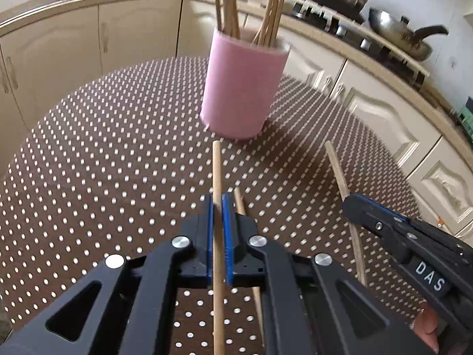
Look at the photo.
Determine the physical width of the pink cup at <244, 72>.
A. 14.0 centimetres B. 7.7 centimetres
B
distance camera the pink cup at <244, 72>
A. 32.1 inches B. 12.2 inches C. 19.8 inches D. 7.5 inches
D
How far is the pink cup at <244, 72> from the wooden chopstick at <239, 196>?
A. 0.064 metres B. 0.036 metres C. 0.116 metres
C
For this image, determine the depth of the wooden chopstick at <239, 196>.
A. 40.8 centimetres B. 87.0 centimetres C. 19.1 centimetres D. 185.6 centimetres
C
